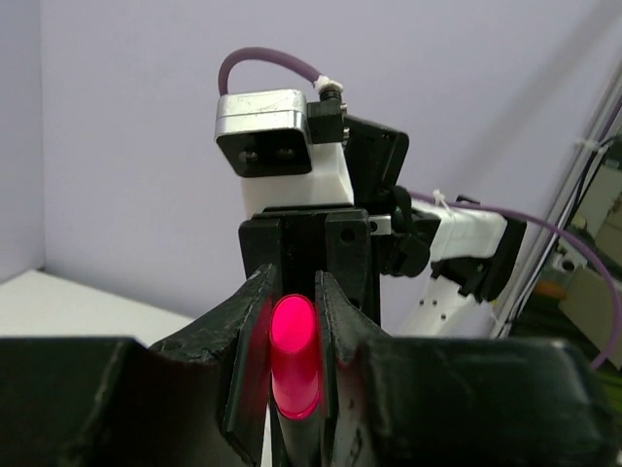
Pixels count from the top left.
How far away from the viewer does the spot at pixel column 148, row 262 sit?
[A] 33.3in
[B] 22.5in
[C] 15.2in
[A]
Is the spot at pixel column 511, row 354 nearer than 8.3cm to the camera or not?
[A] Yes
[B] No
[A]
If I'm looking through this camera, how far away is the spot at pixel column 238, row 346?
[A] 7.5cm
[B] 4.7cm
[A]
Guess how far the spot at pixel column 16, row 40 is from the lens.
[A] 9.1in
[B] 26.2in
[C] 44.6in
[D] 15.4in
[B]
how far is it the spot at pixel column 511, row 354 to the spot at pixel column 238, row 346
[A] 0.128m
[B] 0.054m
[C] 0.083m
[B]
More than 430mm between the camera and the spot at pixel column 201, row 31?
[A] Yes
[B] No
[A]
